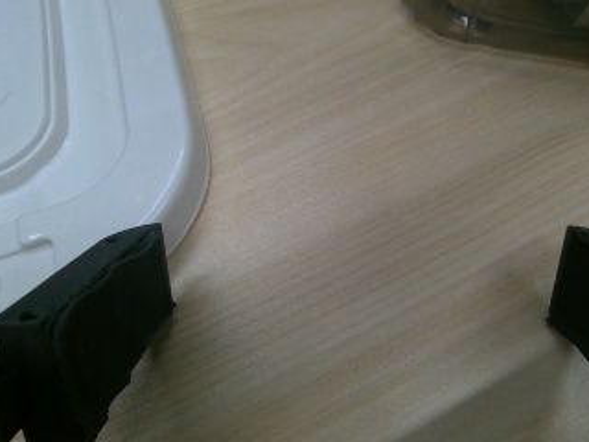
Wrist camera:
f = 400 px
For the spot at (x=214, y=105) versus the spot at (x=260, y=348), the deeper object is the spot at (x=214, y=105).
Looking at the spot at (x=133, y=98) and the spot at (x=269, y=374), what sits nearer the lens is the spot at (x=269, y=374).
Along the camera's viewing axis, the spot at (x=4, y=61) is 5.1 in out.
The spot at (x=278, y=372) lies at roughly 3.6 in from the camera.
